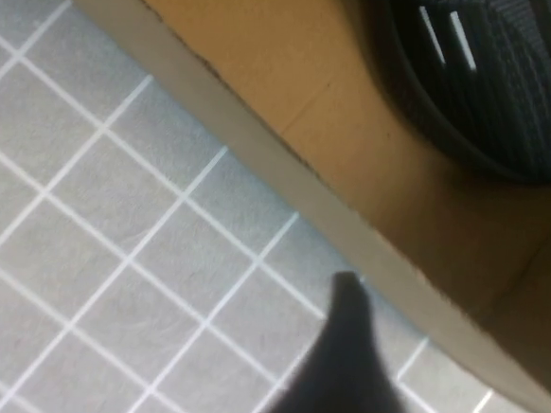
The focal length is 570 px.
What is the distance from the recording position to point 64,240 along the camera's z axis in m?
0.26

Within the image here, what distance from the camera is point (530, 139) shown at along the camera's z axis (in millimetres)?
261

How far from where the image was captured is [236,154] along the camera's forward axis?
27.0 cm

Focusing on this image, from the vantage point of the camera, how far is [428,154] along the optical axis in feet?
0.97

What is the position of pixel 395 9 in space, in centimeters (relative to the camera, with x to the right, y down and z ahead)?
(5.4, -8.8, 25.7)

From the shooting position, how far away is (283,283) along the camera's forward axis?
284mm

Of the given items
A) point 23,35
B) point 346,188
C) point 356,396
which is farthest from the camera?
point 346,188

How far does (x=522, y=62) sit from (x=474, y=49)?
0.86 inches

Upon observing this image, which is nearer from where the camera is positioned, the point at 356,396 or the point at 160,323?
the point at 356,396

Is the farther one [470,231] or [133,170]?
[470,231]

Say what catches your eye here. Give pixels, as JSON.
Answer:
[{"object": "box wall", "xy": [293, 200]}]

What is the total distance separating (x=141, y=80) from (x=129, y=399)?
0.15 metres

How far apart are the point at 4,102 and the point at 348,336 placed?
22.5 centimetres

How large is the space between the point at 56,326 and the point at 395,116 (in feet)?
0.63

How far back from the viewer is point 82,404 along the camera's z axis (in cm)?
26.7

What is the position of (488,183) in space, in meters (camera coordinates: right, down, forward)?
(0.113, -0.012, 0.304)

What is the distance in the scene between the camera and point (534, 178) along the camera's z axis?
0.27 meters

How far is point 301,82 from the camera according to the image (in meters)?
0.28
